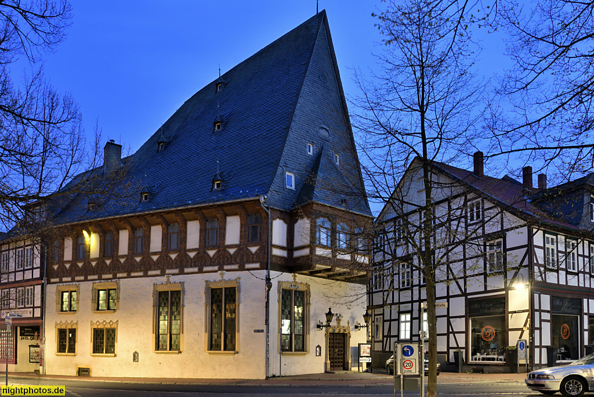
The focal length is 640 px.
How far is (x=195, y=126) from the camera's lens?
3678cm

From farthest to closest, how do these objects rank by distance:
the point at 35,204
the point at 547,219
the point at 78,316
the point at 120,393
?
the point at 78,316
the point at 120,393
the point at 35,204
the point at 547,219

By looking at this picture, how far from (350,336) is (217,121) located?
1349 cm

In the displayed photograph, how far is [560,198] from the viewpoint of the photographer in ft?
35.6

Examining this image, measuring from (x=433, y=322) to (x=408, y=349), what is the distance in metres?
1.03

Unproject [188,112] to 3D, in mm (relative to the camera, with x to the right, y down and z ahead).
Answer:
(-6669, -5275, 39281)

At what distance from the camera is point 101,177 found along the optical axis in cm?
1593

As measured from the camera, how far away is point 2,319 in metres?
41.3

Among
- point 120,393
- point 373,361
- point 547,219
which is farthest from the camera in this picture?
point 373,361

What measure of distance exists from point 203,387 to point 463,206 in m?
13.4

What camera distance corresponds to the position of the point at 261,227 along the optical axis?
28281mm

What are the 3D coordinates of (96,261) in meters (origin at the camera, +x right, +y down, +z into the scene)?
(-10.61, 3.33, 33.72)

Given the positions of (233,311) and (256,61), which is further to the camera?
(256,61)

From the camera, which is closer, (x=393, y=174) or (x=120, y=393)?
(x=393, y=174)

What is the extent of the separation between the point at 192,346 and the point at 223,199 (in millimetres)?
6810

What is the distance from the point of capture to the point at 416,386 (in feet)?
40.5

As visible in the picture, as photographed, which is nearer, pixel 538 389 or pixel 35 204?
pixel 35 204

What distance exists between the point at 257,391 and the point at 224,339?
734 cm

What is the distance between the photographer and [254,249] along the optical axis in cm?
2823

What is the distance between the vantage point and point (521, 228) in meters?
30.7

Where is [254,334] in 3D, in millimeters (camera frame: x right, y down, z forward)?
(-1836, 5833, 27438)

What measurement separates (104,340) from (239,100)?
14712mm

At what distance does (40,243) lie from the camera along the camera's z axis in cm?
1581
